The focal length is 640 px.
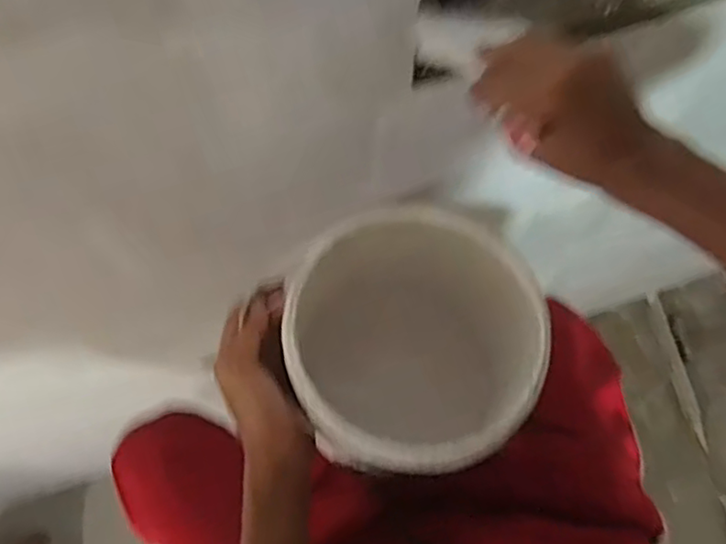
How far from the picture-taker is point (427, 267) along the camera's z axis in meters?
0.561

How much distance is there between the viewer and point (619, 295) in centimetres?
223.5

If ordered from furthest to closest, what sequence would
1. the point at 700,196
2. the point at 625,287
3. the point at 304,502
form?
the point at 625,287
the point at 304,502
the point at 700,196

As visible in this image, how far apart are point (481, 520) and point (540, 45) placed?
1.163ft

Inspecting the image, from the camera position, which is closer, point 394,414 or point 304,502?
point 304,502

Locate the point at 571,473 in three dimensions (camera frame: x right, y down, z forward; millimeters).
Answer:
(170, 164, 524)

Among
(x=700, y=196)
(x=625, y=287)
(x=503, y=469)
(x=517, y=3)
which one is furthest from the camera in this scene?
(x=625, y=287)

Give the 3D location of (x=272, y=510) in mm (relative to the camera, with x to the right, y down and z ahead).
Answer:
(-59, 156, 421)

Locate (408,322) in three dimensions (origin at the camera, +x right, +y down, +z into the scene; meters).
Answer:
(0.040, 0.045, 0.567)

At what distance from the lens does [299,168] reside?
2.571ft

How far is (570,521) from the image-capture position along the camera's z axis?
0.495 metres

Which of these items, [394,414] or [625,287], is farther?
[625,287]

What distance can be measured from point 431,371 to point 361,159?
346 mm

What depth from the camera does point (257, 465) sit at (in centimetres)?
42.9

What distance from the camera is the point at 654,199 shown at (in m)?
0.407

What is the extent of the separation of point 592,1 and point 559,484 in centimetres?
49.2

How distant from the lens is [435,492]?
20.94 inches

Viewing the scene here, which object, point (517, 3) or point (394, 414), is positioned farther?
point (517, 3)

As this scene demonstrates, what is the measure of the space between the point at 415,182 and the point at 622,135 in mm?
466

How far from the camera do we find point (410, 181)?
2.825ft

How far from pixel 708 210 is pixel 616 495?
0.808 feet

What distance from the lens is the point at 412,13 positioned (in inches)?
21.69

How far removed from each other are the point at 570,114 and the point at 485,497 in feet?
1.011
